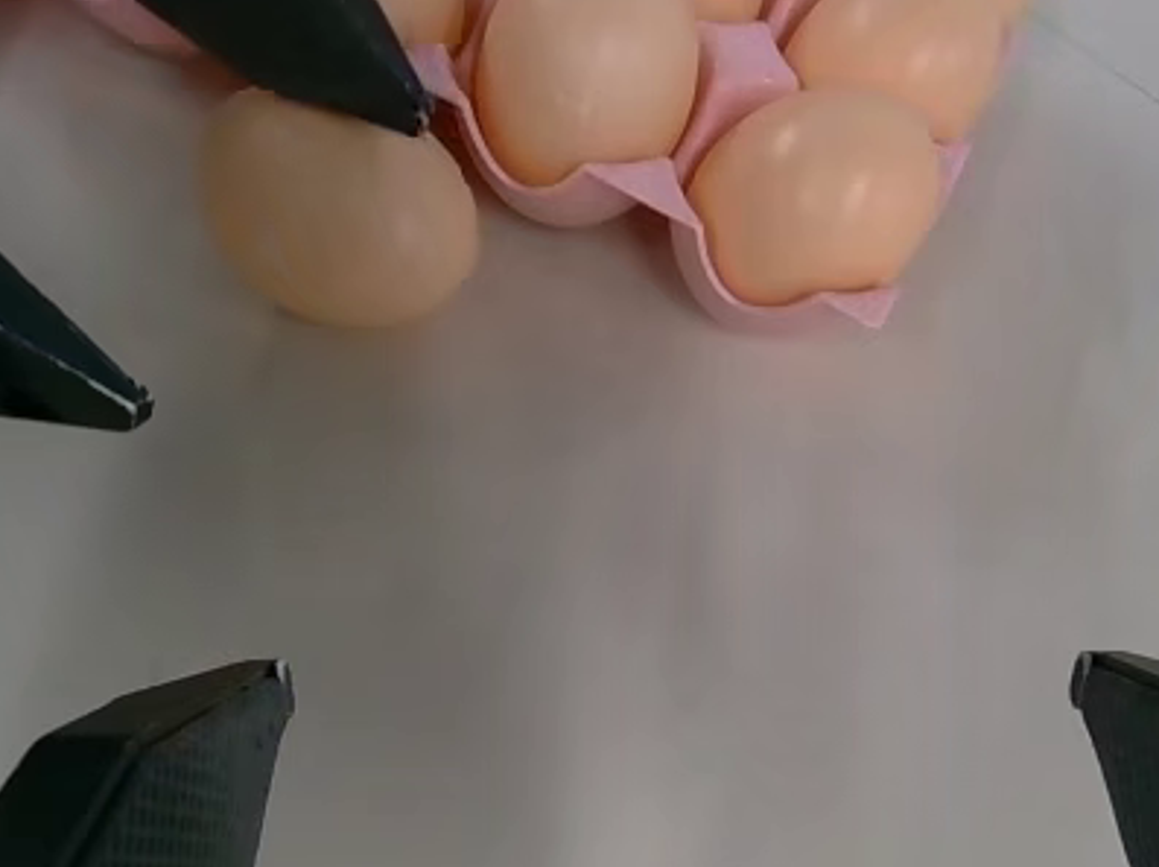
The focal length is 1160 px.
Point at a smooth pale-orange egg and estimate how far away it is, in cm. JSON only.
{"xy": [345, 217], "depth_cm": 17.9}
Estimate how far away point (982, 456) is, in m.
0.23
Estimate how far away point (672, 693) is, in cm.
19.4
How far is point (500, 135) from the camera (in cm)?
20.4
